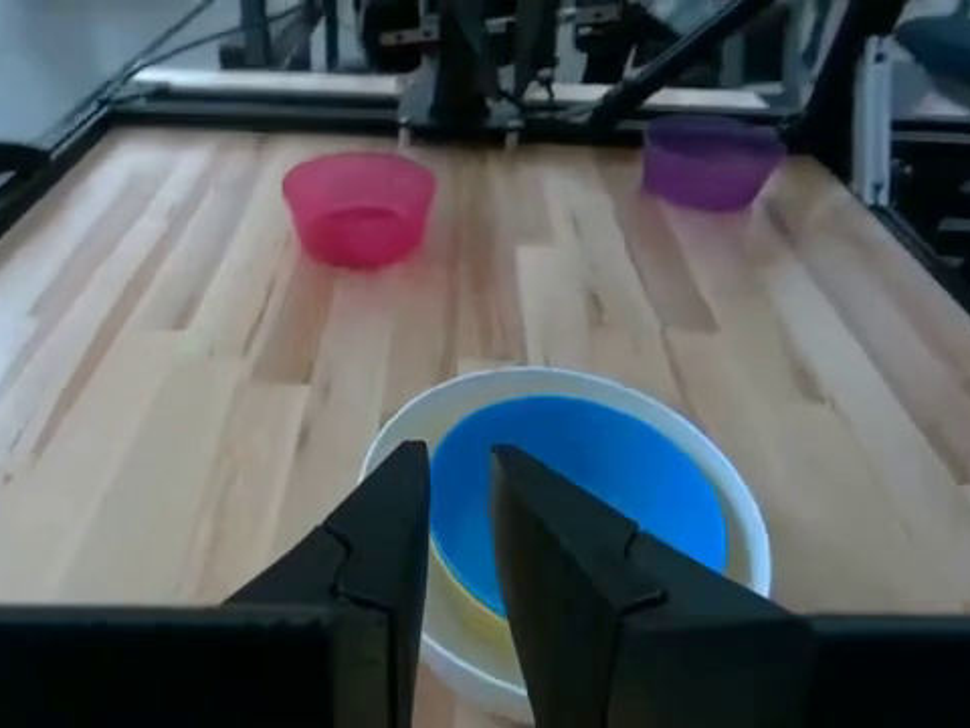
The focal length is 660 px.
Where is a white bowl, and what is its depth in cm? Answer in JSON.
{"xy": [471, 664], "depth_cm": 22.7}
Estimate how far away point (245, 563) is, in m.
0.32
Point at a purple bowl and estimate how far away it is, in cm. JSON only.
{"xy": [724, 180], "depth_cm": 58.1}
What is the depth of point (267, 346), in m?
0.44
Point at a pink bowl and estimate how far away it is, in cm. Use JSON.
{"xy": [360, 193], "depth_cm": 55.4}
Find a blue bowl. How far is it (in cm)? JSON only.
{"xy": [593, 443], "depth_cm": 31.8}
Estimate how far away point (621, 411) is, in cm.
31.2
